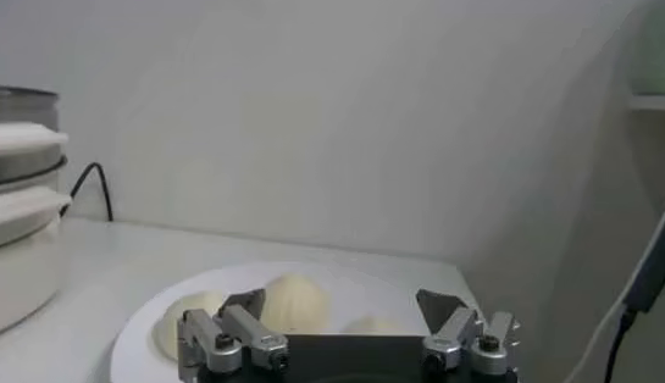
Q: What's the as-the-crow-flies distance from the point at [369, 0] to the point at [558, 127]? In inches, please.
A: 12.2
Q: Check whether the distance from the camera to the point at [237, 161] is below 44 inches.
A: Yep
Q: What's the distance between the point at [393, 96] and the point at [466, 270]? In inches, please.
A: 11.1
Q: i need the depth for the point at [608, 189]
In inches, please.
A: 22.5
